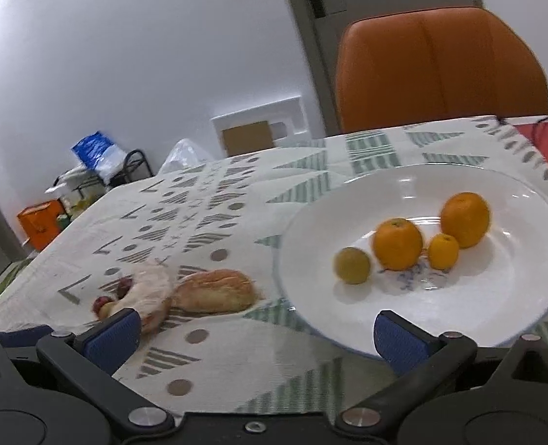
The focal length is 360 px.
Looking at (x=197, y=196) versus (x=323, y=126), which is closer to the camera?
(x=197, y=196)

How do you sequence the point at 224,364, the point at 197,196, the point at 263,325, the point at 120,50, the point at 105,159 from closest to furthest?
the point at 224,364, the point at 263,325, the point at 197,196, the point at 120,50, the point at 105,159

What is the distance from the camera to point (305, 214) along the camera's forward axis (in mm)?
294

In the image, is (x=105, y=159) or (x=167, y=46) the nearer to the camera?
(x=167, y=46)

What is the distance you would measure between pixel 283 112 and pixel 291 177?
134.2 cm

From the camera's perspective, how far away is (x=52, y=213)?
2.134 metres

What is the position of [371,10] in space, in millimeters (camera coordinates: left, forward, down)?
(-446, 1384, -941)

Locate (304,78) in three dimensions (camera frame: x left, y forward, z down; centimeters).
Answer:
(-14.8, 161.8, -67.7)

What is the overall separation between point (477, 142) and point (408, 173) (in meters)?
0.166

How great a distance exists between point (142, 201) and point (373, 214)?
368mm

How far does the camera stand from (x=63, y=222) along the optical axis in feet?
6.833

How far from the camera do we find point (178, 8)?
59.08 inches

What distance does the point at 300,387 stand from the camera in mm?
201

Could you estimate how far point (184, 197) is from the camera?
49.6 centimetres

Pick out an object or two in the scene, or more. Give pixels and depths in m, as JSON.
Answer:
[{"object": "white plate", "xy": [514, 293], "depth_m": 0.192}, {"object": "green-yellow fruit", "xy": [351, 265], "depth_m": 0.247}, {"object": "small orange fruit", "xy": [443, 250], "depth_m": 0.233}]

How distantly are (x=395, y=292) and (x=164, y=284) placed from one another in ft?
0.630

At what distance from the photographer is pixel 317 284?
0.252 metres

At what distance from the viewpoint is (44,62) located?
5.630ft
